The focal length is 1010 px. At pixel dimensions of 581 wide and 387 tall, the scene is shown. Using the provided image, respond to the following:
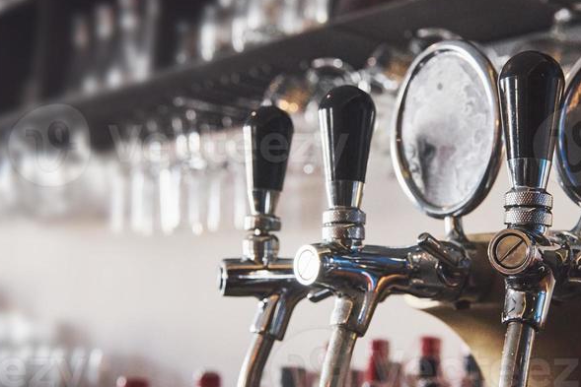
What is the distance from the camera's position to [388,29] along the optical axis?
4.59ft

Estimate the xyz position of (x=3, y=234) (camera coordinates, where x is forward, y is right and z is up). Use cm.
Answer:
(292, -80, -12)

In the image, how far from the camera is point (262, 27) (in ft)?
5.33

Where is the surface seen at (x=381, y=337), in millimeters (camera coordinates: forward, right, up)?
(1584, 144, -226)

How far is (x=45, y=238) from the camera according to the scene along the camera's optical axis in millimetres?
2652

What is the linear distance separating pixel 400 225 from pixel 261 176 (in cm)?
80

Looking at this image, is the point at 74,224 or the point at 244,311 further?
the point at 74,224

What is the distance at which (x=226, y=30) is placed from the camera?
1798 millimetres

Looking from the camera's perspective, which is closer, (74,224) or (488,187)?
(488,187)

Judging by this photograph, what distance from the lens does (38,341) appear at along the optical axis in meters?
2.38

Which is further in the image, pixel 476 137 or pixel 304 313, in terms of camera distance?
pixel 304 313

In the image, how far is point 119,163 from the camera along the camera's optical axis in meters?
1.92

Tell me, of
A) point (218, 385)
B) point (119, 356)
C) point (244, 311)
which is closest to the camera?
point (218, 385)

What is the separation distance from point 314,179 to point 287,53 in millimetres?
199

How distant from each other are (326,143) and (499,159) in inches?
5.3

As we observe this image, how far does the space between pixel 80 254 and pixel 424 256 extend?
1.85 meters

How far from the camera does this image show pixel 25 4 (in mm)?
2514

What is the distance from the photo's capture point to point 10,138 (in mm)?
2274

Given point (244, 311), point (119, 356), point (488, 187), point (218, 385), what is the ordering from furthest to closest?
point (119, 356) > point (244, 311) > point (218, 385) > point (488, 187)

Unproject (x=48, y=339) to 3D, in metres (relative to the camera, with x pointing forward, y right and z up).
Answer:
(2.40, -0.55, -0.34)

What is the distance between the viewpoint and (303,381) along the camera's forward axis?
54.2 inches

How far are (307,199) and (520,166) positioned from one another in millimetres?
956

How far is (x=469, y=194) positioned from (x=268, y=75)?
3.08ft
